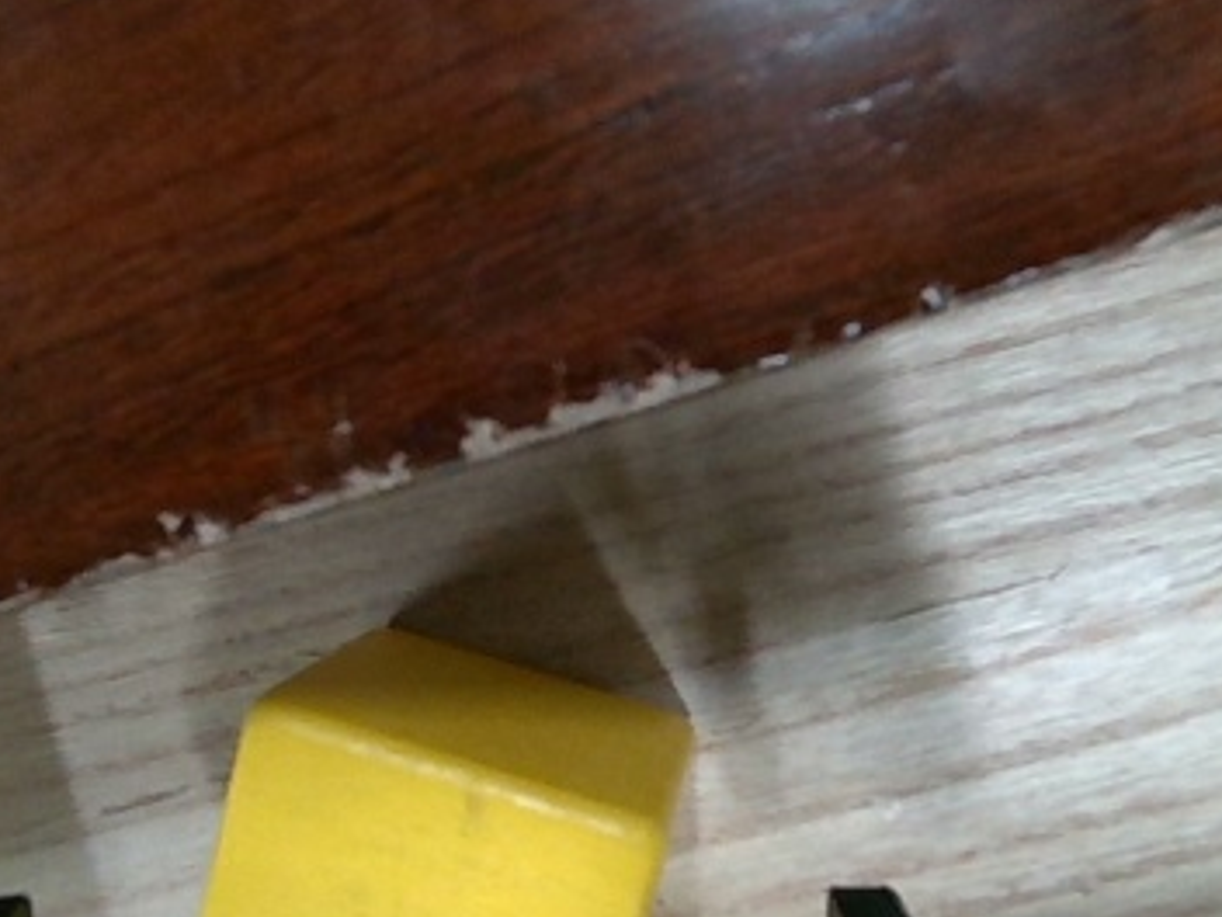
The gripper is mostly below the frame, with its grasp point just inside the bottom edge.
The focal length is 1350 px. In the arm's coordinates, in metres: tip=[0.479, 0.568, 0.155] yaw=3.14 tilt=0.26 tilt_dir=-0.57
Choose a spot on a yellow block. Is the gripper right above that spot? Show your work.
Yellow block: pixel (439, 856)
Where the gripper would land: (434, 915)
Offset right in the image ≈ 0.005 m
Offset up in the image ≈ 0.011 m
Image right, in the arm's axes = (cos(yaw), sin(yaw)) = (cos(3.14), sin(3.14)) = (-1.000, 0.002)
Image up, in the arm's axes = (-sin(yaw), cos(yaw)) = (-0.002, -1.000)
Move = offset right · image right + offset up · image up = 0.005 · (-1.000, 0.002) + 0.011 · (-0.002, -1.000) = (-0.005, -0.011) m
Goal = tip + move = (0.479, 0.568) + (-0.005, -0.011) = (0.474, 0.557) m
Distance to move = √((-0.005)² + (-0.011)²) = 0.012 m
Lined up (within 0.02 m)? 0.012 < 0.02, so yes
